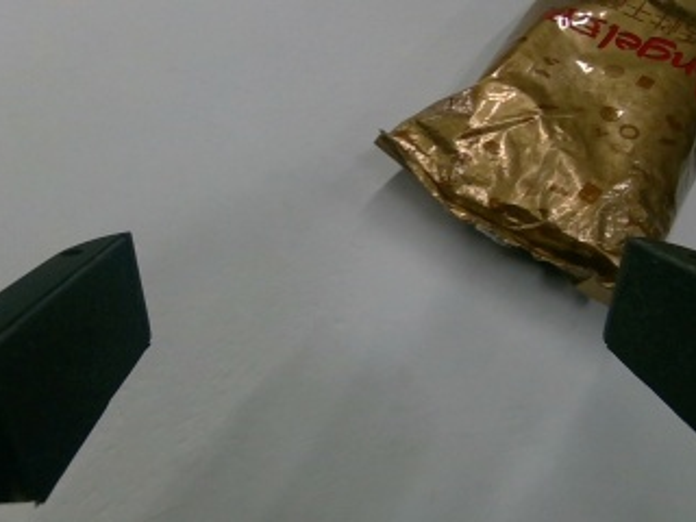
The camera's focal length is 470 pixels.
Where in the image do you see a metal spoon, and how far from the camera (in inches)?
I don't see the metal spoon anywhere in the frame.

Locate a snack bag with one point.
[579, 140]

